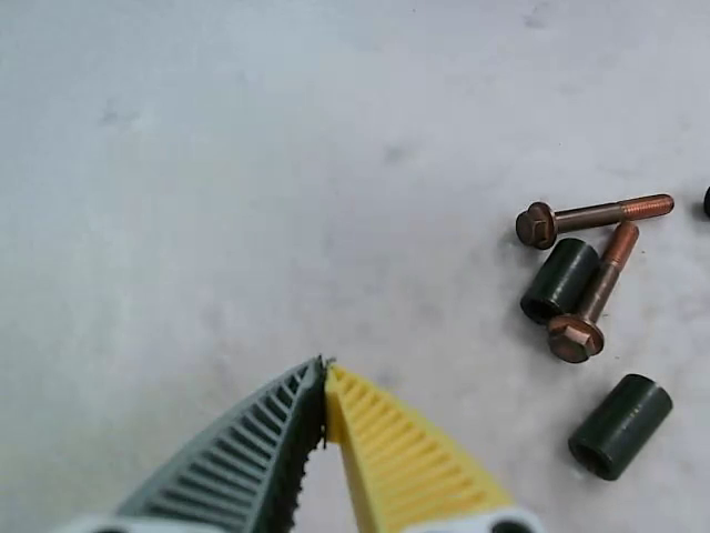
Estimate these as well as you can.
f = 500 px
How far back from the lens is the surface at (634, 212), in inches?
Around 8.4 inches.
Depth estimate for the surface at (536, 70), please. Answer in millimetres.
Around 263 millimetres.
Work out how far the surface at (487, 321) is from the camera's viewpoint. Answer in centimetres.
Around 19.3 centimetres.
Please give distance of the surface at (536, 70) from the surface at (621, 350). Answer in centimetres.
Around 15.4 centimetres.
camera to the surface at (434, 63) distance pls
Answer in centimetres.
Around 27.2 centimetres.
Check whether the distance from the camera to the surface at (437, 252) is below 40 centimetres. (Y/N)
Y.
